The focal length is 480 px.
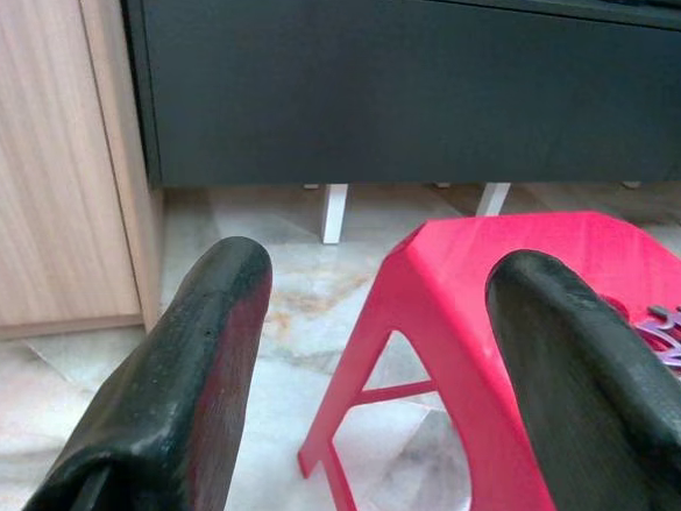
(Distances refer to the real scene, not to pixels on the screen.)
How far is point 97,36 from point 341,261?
68.9cm

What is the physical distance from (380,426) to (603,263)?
475mm

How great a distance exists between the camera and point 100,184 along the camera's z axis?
1.977 ft

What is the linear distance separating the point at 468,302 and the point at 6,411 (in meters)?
0.719

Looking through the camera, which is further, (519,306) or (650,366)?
(519,306)

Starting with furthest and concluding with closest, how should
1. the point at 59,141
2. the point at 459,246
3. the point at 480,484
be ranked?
1. the point at 59,141
2. the point at 459,246
3. the point at 480,484

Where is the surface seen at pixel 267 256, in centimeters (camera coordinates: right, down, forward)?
(-1.6, 0.0, 10.4)

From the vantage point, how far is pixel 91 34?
0.494 m

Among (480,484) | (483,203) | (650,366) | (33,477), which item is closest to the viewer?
(650,366)

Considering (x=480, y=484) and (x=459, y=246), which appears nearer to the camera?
(x=480, y=484)

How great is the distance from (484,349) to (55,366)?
73.5 cm

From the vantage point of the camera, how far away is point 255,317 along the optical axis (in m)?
0.094

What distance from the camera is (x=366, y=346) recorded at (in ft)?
1.577

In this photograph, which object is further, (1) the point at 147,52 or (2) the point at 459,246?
(1) the point at 147,52

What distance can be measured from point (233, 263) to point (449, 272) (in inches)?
11.54

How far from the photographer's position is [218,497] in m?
0.072

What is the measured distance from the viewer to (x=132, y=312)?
759 millimetres

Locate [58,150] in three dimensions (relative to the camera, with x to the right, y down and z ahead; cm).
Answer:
(-33.5, -12.5, 56.1)

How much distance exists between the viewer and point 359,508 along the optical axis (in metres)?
0.661

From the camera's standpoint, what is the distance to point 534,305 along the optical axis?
8.3cm

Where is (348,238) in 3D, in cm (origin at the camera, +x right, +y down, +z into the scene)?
(1.9, -4.2, 115.6)

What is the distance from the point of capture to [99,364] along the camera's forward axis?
78.2cm
